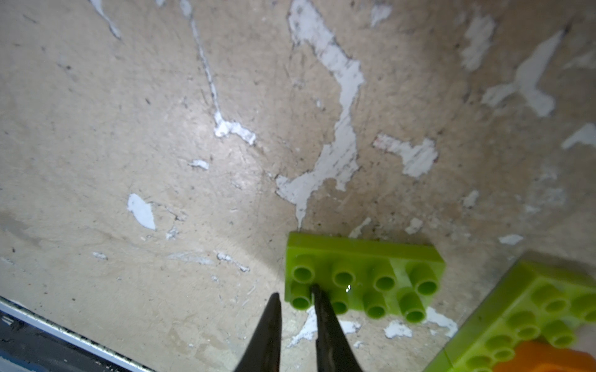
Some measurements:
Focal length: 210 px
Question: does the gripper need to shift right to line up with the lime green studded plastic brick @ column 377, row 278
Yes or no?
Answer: yes

